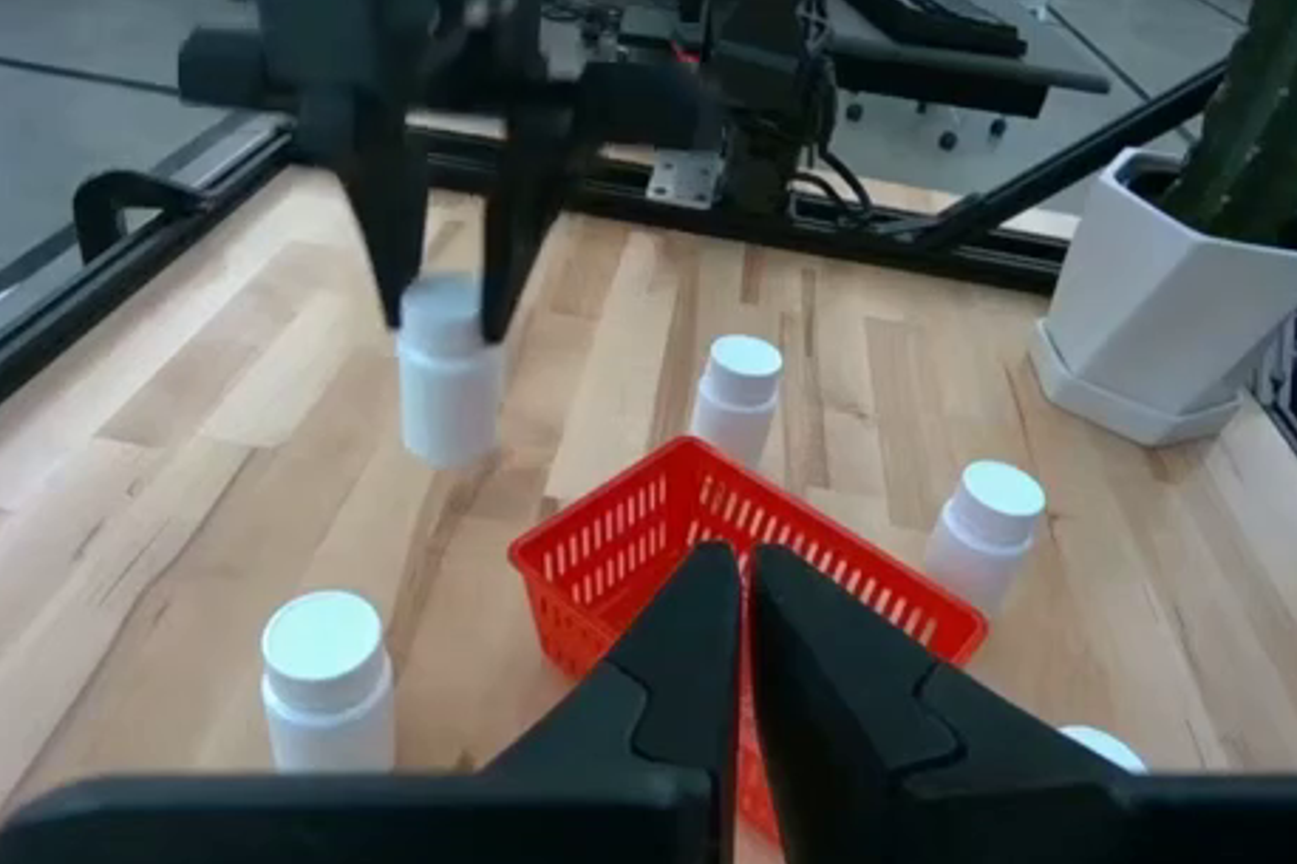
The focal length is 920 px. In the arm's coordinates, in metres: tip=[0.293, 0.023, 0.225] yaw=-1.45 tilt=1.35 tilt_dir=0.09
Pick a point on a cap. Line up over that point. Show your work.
Cap: at (324, 630)
Spot straight below the gripper: below the picture
Error right in the picture ≈ -0.096 m
Error up in the picture ≈ 0.122 m
Picture right, in the arm's axes = (cos(yaw), sin(yaw)) = (cos(-1.45), sin(-1.45)) = (0.121, -0.993)
Picture up, in the arm's axes = (-sin(yaw), cos(yaw)) = (0.993, 0.121)
Move = error right · picture right + error up · picture up = -0.096 · (0.121, -0.993) + 0.122 · (0.993, 0.121) = (0.110, 0.110) m
Target = tip + move = (0.293, 0.023) + (0.110, 0.110) = (0.403, 0.133) m
Length of the move = √(0.110² + 0.110²) = 0.156 m
Lined up already (within 0.02 m)? 0.156 ≥ 0.02, so no
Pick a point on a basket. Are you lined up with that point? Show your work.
Basket: at (601, 553)
Spot straight below the gripper: below the picture
Error right in the picture ≈ -0.011 m
Error up in the picture ≈ 0.212 m
Picture right, in the arm's axes = (cos(yaw), sin(yaw)) = (cos(-1.45), sin(-1.45)) = (0.121, -0.993)
Picture up, in the arm's axes = (-sin(yaw), cos(yaw)) = (0.993, 0.121)
Move = error right · picture right + error up · picture up = -0.011 · (0.121, -0.993) + 0.212 · (0.993, 0.121) = (0.209, 0.037) m
Target = tip + move = (0.293, 0.023) + (0.209, 0.037) = (0.502, 0.060) m
Length of the move = √(0.209² + 0.037²) = 0.212 m
Lined up (within 0.02 m)? 0.212 ≥ 0.02, so no
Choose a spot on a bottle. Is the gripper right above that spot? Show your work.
Bottle: at (329, 686)
Spot straight below the gripper: below the picture
Error right in the picture ≈ -0.089 m
Error up in the picture ≈ 0.105 m
Picture right, in the arm's axes = (cos(yaw), sin(yaw)) = (cos(-1.45), sin(-1.45)) = (0.121, -0.993)
Picture up, in the arm's axes = (-sin(yaw), cos(yaw)) = (0.993, 0.121)
Move = error right · picture right + error up · picture up = -0.089 · (0.121, -0.993) + 0.105 · (0.993, 0.121) = (0.093, 0.101) m
Target = tip + move = (0.293, 0.023) + (0.093, 0.101) = (0.386, 0.124) m
Length of the move = √(0.093² + 0.101²) = 0.137 m
Lined up (within 0.02 m)? 0.137 ≥ 0.02, so no
